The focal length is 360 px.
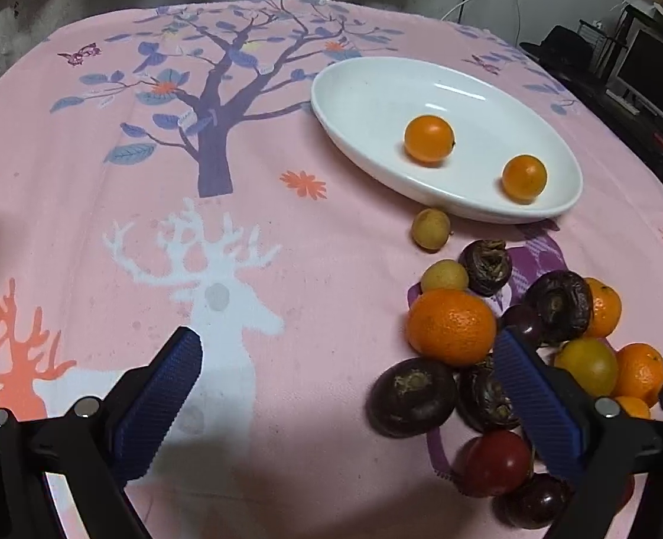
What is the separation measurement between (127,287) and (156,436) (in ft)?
0.396

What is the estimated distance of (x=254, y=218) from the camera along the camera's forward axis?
21.8 cm

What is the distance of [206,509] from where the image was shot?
12.0 cm

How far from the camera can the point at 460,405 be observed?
0.164m

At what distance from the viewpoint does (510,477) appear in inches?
4.81

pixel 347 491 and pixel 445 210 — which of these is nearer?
pixel 347 491

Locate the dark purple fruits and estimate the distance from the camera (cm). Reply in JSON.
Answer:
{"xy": [488, 392], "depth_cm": 15.2}

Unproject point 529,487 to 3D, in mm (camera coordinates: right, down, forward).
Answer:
(82, 96, 118)

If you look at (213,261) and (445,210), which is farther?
(445,210)

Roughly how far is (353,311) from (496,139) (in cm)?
25.7

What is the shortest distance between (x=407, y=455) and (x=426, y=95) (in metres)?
0.345

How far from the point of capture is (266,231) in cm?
21.3

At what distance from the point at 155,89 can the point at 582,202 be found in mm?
435

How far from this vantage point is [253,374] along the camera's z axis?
0.163 meters

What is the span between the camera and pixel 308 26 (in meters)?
0.451

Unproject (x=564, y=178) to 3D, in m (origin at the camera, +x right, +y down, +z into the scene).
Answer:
(0.210, -0.077, 0.272)

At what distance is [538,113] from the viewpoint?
39.0cm

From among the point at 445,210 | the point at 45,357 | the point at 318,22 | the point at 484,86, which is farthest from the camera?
the point at 318,22
